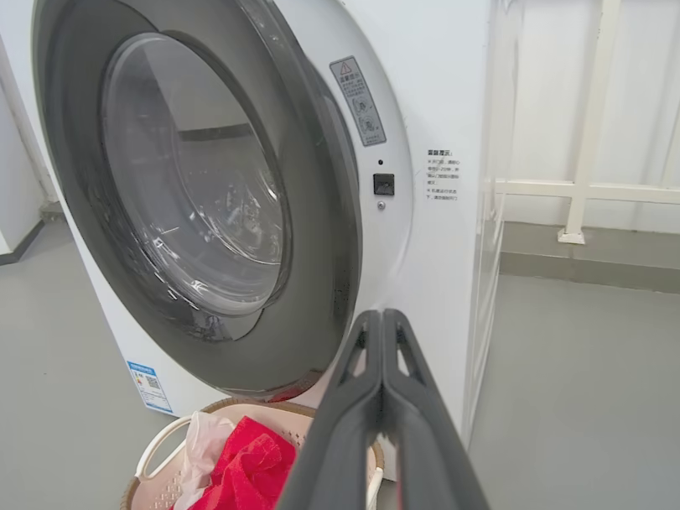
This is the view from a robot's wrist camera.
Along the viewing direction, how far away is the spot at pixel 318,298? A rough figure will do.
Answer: Roughly 15 inches.
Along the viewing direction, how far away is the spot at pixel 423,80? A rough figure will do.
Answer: Roughly 14 inches.
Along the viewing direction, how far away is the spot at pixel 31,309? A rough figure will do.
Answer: Roughly 51 inches.
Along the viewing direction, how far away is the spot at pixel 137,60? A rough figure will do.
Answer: Roughly 19 inches.
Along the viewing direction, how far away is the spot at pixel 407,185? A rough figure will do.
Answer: Roughly 17 inches.
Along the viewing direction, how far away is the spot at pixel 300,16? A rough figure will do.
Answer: Roughly 16 inches.
